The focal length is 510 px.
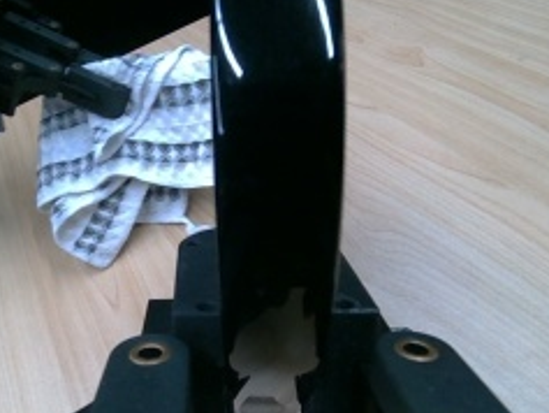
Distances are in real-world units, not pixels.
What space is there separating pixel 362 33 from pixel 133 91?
24.6 cm

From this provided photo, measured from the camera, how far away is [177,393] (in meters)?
0.061

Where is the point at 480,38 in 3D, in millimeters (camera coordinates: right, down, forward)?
(161, -132, 428)

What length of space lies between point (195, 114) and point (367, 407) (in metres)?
0.258

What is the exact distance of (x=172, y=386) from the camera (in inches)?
2.45

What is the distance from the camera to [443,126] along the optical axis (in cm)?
35.8

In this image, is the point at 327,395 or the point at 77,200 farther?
the point at 77,200

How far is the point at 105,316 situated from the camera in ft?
0.938

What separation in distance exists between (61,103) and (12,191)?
4.88 inches

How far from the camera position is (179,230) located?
327 mm

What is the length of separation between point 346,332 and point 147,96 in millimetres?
262

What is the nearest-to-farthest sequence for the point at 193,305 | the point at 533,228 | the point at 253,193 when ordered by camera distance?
the point at 253,193 < the point at 193,305 < the point at 533,228

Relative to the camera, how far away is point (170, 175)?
1.015ft

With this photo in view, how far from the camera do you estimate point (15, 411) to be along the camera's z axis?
0.249m

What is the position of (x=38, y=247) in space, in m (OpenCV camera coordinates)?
(-0.168, 0.029, 0.339)

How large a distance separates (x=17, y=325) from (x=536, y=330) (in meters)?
0.282

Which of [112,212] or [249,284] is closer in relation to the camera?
[249,284]

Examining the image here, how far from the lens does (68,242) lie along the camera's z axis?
308 millimetres

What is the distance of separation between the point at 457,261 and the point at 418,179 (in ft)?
0.217

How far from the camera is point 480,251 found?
0.914ft

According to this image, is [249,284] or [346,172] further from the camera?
[346,172]

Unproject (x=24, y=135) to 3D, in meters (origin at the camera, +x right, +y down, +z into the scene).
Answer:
(-0.235, -0.067, 0.451)

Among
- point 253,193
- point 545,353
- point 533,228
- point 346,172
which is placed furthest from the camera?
point 346,172
